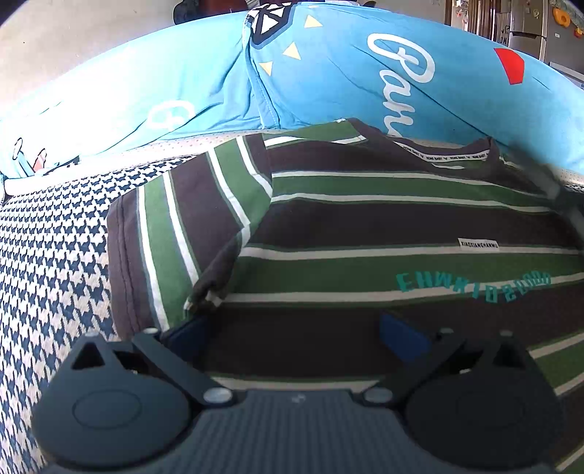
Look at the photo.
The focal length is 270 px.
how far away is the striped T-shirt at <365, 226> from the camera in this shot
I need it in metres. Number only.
0.194

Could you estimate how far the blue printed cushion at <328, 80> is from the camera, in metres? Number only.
0.272

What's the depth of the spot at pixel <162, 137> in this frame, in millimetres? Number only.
314

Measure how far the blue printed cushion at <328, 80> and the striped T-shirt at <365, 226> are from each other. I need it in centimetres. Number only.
19.9

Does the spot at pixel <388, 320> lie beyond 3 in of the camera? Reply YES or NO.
YES

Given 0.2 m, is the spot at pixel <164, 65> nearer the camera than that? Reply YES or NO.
NO

